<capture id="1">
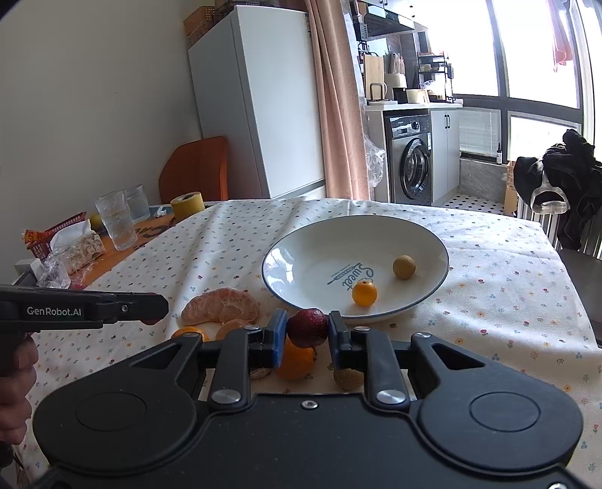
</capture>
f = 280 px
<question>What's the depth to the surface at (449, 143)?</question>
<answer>215.1 centimeters.</answer>
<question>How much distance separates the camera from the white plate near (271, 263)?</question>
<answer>32.2 centimeters.</answer>
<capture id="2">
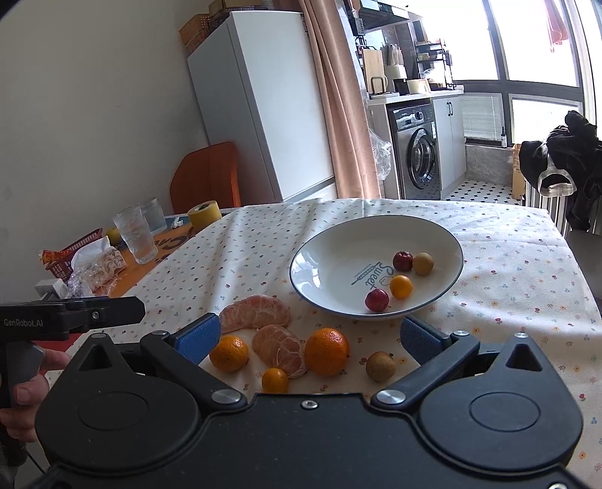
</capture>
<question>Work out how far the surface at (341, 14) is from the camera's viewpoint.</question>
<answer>100.8 centimeters.</answer>
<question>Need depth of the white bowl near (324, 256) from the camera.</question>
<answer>38.5 centimeters.</answer>
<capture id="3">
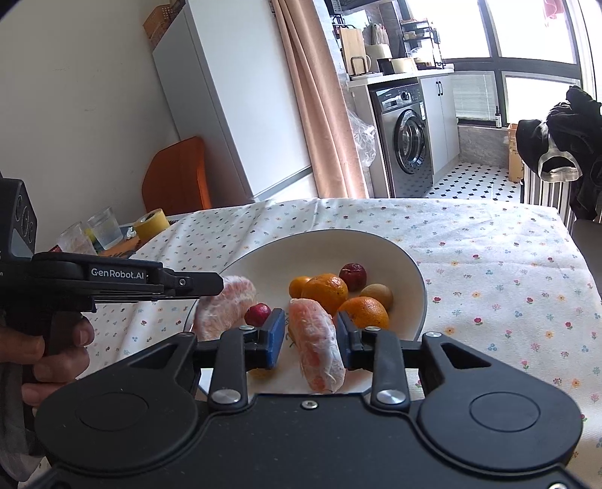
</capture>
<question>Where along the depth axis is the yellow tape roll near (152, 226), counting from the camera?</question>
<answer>53.9 centimeters.</answer>
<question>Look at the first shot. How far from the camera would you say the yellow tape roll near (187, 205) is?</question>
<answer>61.1 centimeters.</answer>
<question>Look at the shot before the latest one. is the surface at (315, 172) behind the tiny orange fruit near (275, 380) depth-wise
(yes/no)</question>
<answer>Yes.</answer>
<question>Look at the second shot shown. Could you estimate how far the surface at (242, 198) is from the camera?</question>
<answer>135.0 centimeters.</answer>
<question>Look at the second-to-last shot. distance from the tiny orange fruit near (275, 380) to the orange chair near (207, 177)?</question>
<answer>122.2 centimeters.</answer>
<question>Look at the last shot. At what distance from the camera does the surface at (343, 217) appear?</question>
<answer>40.2 centimeters.</answer>
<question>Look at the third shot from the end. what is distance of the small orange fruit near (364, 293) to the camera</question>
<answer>26.8 centimeters.</answer>
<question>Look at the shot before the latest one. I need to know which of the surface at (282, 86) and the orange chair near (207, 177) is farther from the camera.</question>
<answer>The orange chair near (207, 177).</answer>
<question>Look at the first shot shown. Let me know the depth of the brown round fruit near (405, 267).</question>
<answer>29.7 centimeters.</answer>
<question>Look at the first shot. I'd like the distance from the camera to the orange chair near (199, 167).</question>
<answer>121.3 centimeters.</answer>
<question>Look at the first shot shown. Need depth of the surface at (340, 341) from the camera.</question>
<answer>9.6 centimeters.</answer>
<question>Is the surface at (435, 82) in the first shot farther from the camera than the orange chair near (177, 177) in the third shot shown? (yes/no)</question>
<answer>Yes.</answer>
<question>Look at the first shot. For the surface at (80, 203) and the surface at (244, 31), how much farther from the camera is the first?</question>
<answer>16.9 centimeters.</answer>
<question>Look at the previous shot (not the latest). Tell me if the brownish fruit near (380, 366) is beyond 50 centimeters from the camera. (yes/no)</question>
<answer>No.</answer>
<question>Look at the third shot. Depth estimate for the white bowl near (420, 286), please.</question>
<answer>19.9 centimeters.</answer>
